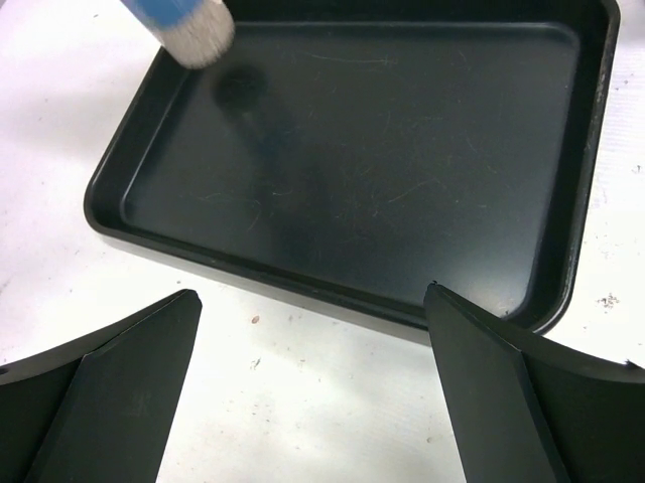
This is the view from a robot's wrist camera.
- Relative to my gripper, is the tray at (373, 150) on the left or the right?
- Pretty sure it's right.
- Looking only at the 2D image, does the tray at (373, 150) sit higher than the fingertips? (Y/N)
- Y.
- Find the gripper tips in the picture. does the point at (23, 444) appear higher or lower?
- In the picture, the point at (23, 444) appears lower than the gripper tips.
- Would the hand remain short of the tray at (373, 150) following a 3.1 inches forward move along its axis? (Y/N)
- Y
